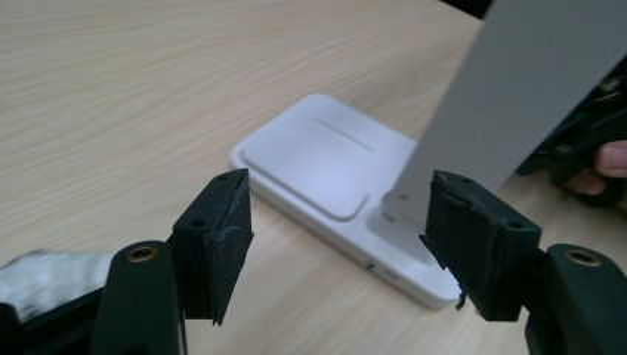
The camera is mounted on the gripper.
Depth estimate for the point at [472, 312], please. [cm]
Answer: 18.9
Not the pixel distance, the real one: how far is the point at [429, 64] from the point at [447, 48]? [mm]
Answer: 62
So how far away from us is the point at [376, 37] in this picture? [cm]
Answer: 41.0
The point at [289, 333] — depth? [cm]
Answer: 16.7
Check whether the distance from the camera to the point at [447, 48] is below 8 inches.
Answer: No
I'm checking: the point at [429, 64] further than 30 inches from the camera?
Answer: No
